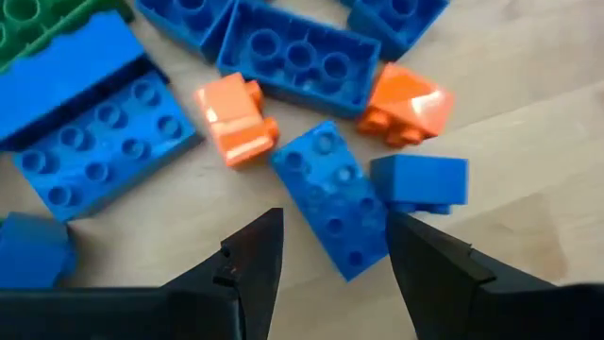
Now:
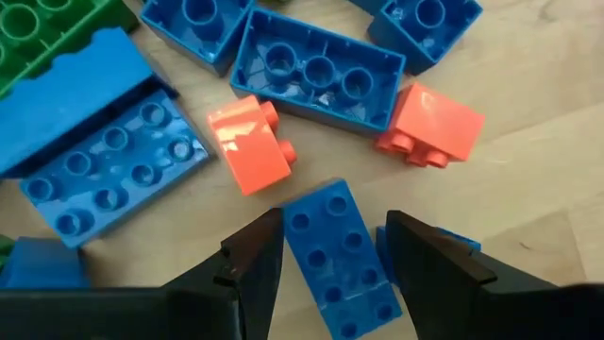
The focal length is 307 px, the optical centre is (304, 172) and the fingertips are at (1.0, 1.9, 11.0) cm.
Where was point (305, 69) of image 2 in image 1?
[287, 53]
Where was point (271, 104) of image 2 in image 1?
[256, 83]
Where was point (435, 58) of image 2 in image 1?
[409, 43]
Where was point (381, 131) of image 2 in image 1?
[360, 110]
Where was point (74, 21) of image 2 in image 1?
[73, 6]
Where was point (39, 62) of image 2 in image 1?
[37, 43]
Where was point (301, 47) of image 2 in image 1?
[283, 34]
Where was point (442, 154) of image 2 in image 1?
[417, 129]
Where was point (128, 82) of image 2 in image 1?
[121, 60]
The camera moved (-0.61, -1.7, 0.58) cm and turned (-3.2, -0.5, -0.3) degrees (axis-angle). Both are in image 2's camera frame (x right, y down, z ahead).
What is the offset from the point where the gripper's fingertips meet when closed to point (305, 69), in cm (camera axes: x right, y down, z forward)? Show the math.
Same point in image 1: (287, 53)
Lens distortion: small
With the camera's turn undone = (287, 53) rotated by (3.2, 0.5, 0.3) degrees = (290, 33)
Parallax in y = 33 − 69 = -36 px
Pixels from centre = 33 − 172 = -139 px
Depth = (focal length × move down − pixels from centre × move ahead) ÷ parallax = (307 × (-1.7) − (-139) × 0.58) ÷ (-36) = (-521.9 − (-80.62)) ÷ (-36) = -441.28 ÷ (-36) = 12.3 cm
Right of the camera = (x − centre x) × depth ÷ focal length = (305 − 304) × 12.3 ÷ 307 = 0.0 cm
Down from the camera = (y − centre y) × depth ÷ focal length = (69 − 172) × 12.3 ÷ 307 = -4.1 cm
Offset = (right, down, depth) − fingertips = (0.0, -4.1, 12.3) − (1.0, 1.9, 11.0) = (-1.0, -6.0, 1.3) cm
Between the fingers? no
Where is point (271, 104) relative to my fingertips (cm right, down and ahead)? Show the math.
Same point in image 1: (256, 83)
Lens distortion: small
With the camera's turn undone = (256, 83) rotated by (3.2, 0.5, 0.3) degrees = (258, 64)
Parallax in y = 64 − 104 = -40 px
Pixels from centre = 64 − 172 = -108 px
Depth = (focal length × move down − pixels from centre × move ahead) ÷ parallax = (307 × (-1.7) − (-108) × 0.58) ÷ (-40) = (-521.9 − (-62.64)) ÷ (-40) = -459.26 ÷ (-40) = 11.5 cm
Right of the camera = (x − centre x) × depth ÷ focal length = (271 − 304) × 11.5 ÷ 307 = -1.2 cm
Down from the camera = (y − centre y) × depth ÷ focal length = (104 − 172) × 11.5 ÷ 307 = -2.5 cm
Offset = (right, down, depth) − fingertips = (-1.2, -2.5, 11.5) − (1.0, 1.9, 11.0) = (-2.2, -4.4, 0.5) cm
Between the fingers? no
